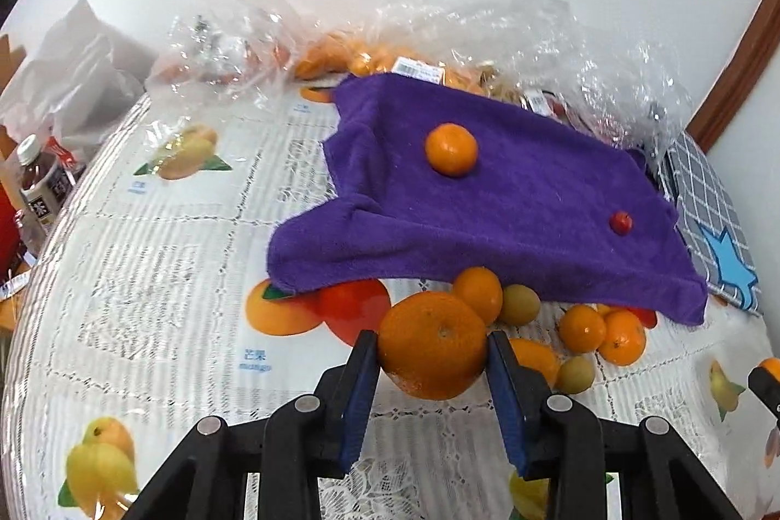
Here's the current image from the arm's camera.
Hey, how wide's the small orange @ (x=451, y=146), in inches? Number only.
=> 1.6
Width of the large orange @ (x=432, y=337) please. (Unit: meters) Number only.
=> 0.037
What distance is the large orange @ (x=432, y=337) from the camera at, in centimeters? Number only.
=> 11.0
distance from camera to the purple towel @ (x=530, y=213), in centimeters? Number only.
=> 27.9
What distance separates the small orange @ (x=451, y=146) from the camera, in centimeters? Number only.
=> 25.1
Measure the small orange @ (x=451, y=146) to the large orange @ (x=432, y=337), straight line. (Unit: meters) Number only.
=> 0.179
